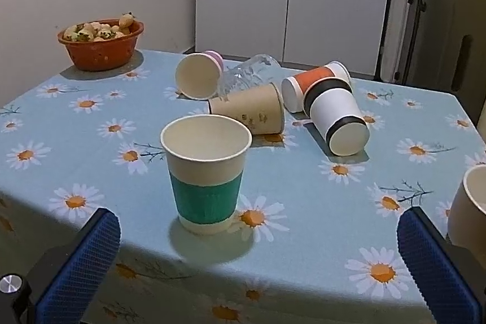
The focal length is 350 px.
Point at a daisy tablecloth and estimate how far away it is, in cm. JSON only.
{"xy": [316, 239], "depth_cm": 30.7}
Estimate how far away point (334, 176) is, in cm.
39.3
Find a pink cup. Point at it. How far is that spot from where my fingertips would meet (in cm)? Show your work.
Where the fingertips would meet: pixel (258, 213), depth ≈ 12.9 cm
Pink cup: pixel (199, 74), depth ≈ 54.2 cm
Forward = object depth - fingertip depth = 54.2 - 12.9 = 41.3 cm
Right of the fingertips ≈ -9.0 cm
Down from the fingertips ≈ -10.4 cm
Distance = √(forward² + right² + down²) = √(41.3² + (-9.0)² + (-10.4)²) = 43.5 cm
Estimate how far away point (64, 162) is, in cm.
38.1
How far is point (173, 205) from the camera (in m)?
0.34
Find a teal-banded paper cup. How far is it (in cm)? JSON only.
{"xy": [206, 174], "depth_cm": 26.3}
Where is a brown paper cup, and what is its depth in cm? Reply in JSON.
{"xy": [251, 107], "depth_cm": 43.0}
